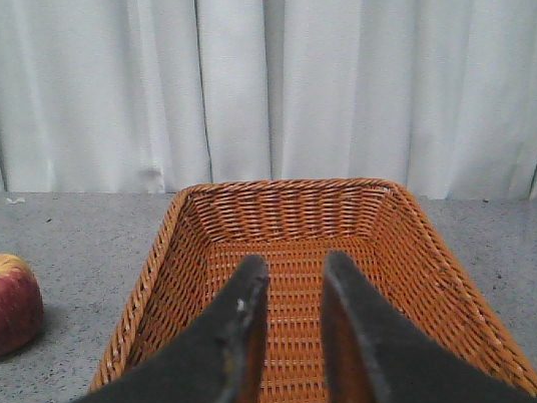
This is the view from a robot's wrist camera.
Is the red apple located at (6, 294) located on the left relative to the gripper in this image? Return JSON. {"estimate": true}
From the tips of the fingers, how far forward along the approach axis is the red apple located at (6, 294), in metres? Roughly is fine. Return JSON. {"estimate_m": 0.21}
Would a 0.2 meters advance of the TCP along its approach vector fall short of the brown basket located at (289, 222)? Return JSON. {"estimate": true}
